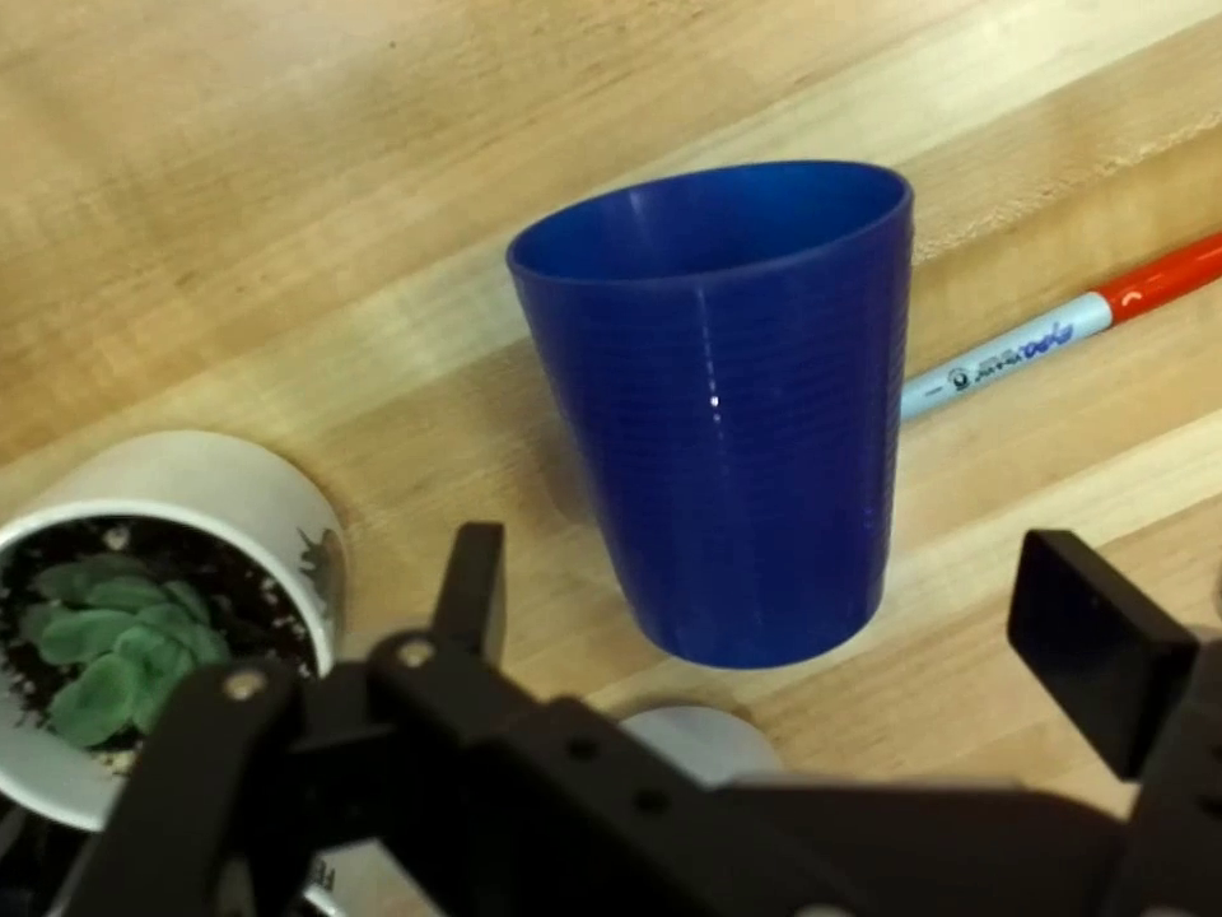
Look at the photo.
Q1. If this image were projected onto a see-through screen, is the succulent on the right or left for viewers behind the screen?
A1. Right

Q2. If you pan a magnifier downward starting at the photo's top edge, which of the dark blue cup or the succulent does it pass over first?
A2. The dark blue cup

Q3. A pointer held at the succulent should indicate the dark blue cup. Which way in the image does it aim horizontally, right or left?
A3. Right

